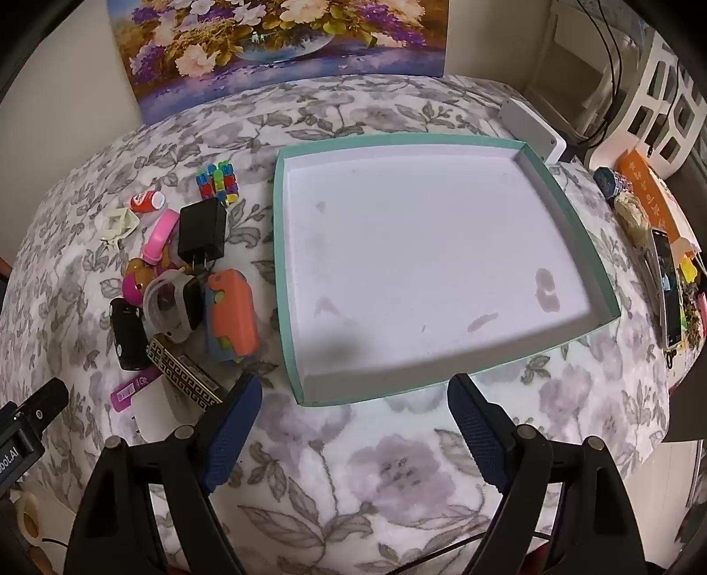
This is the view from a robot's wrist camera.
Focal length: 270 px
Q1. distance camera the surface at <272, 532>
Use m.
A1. 0.127 m

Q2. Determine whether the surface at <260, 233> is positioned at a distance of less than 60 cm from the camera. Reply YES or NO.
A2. YES

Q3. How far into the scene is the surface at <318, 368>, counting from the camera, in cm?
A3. 18.0 cm

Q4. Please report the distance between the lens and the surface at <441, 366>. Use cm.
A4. 17.9 cm

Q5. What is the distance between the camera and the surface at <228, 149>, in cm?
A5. 28.8 cm

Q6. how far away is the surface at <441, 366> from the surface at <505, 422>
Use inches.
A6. 4.4 in

